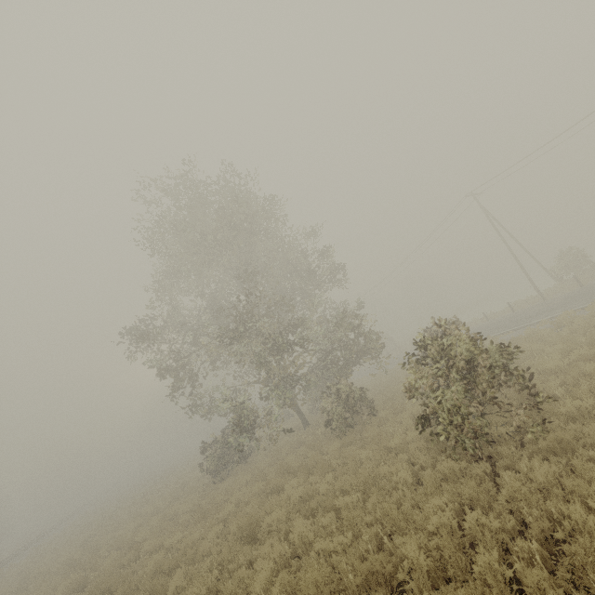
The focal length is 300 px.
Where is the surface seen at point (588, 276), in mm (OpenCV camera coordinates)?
(23148, -1667, 23703)

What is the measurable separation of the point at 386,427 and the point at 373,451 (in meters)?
2.20

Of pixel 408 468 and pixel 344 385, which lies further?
pixel 344 385

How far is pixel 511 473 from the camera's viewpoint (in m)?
5.77

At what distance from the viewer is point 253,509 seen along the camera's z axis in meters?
10.8

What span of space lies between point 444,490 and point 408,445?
3.33 m

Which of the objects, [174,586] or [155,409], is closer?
[174,586]

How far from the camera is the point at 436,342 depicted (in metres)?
8.48

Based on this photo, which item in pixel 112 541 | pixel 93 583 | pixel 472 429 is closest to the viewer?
pixel 472 429

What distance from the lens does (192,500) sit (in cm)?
1609

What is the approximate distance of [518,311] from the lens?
2411cm

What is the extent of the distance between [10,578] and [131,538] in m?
15.5

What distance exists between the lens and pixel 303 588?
5.05 metres

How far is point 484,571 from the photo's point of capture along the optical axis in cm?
442

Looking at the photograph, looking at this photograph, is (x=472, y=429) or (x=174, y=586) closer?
(x=472, y=429)

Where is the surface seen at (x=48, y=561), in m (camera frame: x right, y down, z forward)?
(-15.96, 16.98, 19.09)

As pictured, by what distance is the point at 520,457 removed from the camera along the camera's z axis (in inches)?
258

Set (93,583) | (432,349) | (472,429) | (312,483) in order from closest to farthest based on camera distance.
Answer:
(472,429) → (432,349) → (312,483) → (93,583)

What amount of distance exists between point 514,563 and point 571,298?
20.3m

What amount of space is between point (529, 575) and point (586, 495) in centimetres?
161
